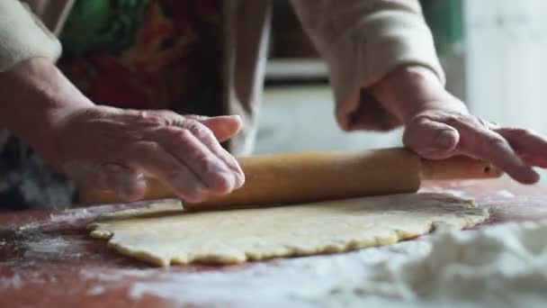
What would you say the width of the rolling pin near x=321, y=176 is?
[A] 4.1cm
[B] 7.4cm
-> [A]
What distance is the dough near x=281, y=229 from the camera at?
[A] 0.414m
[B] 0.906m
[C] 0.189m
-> [B]
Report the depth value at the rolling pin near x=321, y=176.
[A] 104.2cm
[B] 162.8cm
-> [A]
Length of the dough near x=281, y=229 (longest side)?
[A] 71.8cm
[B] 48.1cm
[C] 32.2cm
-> [C]
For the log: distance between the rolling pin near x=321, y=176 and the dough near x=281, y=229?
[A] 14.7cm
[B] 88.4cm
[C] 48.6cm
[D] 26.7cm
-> [A]
